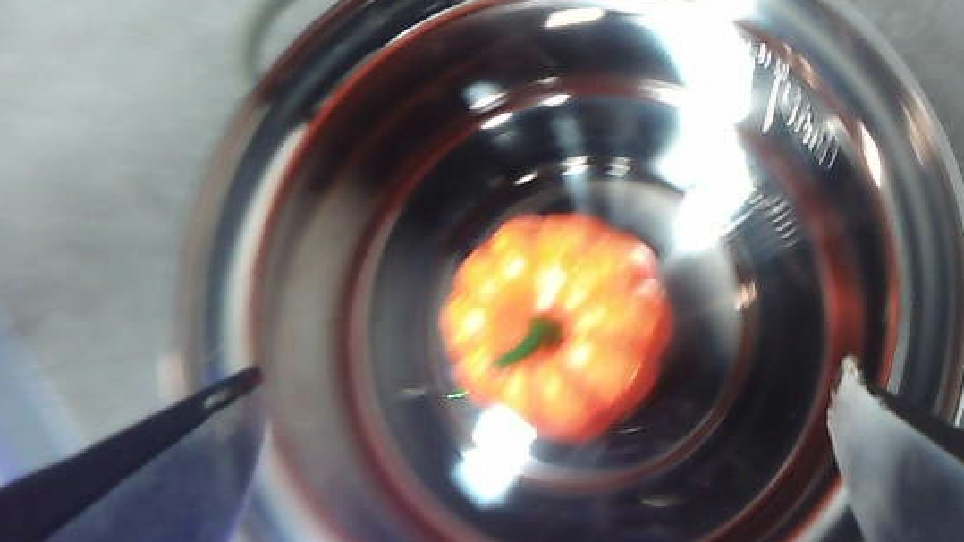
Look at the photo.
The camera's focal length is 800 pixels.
Would a 26 cm advance of the TCP along its approach vector fall short of the orange pumpkin near column 557, row 324?
a: Yes b: No
-> b: No
